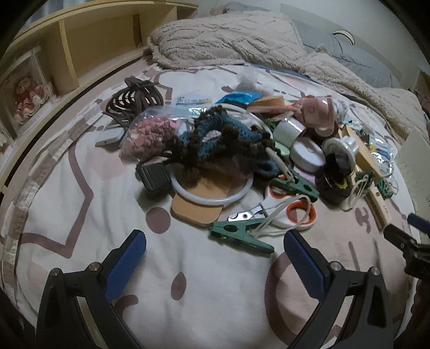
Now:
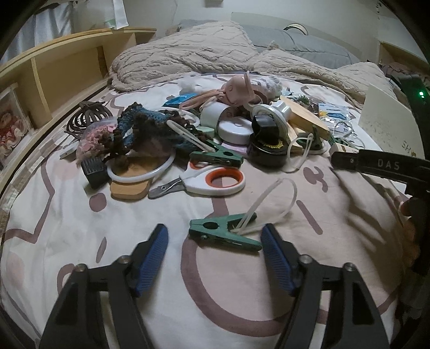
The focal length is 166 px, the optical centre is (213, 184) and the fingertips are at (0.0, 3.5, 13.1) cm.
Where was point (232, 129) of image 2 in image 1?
[306, 154]
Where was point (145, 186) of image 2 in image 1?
[221, 210]
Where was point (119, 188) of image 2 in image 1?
[190, 208]
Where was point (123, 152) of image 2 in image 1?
[195, 164]
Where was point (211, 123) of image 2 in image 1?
[285, 141]
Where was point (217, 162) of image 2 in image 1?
[295, 194]
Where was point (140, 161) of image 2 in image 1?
[211, 176]
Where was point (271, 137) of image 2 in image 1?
[340, 176]
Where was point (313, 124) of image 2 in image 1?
[373, 170]
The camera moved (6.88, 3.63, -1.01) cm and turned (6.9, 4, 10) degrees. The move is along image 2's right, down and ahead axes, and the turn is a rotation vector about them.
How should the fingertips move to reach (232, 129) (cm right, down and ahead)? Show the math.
In image 1: (306, 154)
Lens distortion: too large to triangulate
Estimated depth ≈ 19.2 cm
Right of the camera ≈ 2.3 cm
Down from the camera ≈ -6.7 cm
From the fingertips = (right, down, depth) - fingertips = (2.3, -6.7, 19.2) - (0.0, 3.5, 13.1) = (2.3, -10.2, 6.1) cm
Would the fingertips close on that exact spot? no
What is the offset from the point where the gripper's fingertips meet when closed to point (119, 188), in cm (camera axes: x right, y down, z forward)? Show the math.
In image 1: (190, 208)
Lens distortion: too large to triangulate
Estimated depth ≈ 13.9 cm
Right of the camera ≈ -8.9 cm
Down from the camera ≈ 0.4 cm
From the fingertips = (right, down, depth) - fingertips = (-8.9, 0.4, 13.9) - (0.0, 3.5, 13.1) = (-8.9, -3.1, 0.8) cm
Would the fingertips close on that exact spot? no
